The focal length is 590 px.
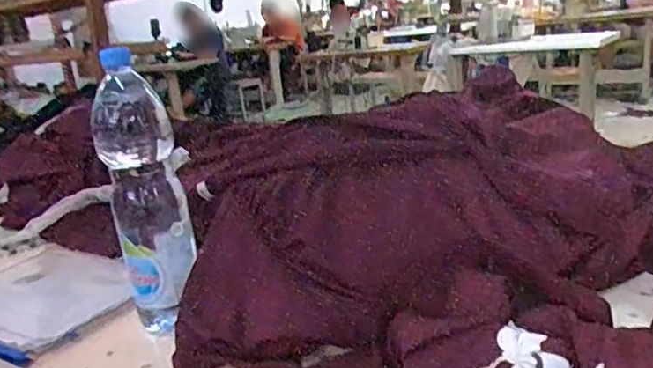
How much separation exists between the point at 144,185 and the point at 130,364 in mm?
201

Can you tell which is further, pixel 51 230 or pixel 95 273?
pixel 51 230

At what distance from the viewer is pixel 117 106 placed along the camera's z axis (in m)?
0.618

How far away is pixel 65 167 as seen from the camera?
1.336m

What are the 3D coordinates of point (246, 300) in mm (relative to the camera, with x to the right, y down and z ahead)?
(-88, 128, 645)

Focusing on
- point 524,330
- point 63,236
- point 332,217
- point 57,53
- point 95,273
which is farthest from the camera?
point 57,53

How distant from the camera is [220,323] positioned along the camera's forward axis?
2.089 ft

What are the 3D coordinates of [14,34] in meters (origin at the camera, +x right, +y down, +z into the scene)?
(-1.186, -0.568, 2.233)

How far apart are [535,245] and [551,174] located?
0.132 metres

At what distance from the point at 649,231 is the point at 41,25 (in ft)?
7.662

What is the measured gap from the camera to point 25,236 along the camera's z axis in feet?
3.528

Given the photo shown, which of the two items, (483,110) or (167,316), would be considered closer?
(167,316)

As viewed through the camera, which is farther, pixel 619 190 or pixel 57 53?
pixel 57 53

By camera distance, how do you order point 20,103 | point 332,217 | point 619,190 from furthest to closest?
point 20,103 > point 619,190 > point 332,217

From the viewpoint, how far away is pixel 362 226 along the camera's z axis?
2.213ft

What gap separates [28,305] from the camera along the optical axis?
87.0cm

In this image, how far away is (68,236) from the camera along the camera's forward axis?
104.9 centimetres

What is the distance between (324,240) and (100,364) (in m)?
0.292

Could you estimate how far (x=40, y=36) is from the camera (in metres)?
2.412

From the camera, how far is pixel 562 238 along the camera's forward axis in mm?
689

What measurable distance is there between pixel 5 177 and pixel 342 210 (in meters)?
0.901

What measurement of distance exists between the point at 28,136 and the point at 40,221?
0.275m

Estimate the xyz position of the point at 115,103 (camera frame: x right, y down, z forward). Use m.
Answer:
(-0.225, -0.086, 0.625)
